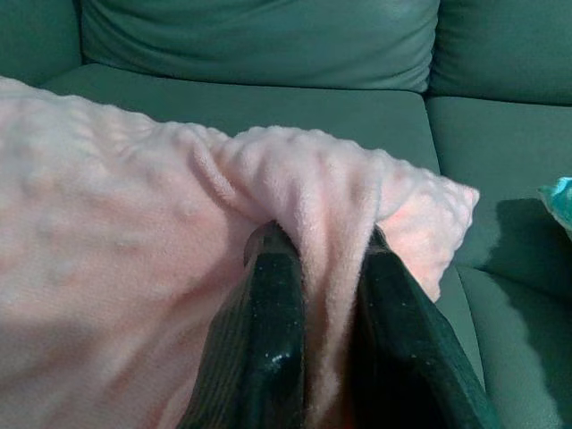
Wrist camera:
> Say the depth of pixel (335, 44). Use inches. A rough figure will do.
18 in.
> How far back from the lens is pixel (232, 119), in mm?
443 mm.
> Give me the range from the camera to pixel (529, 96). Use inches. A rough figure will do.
19 in.
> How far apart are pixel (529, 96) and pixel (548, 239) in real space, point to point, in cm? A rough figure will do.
26 cm.
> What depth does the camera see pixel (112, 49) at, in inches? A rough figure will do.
20 in.
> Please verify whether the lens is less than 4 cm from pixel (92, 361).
Nope.
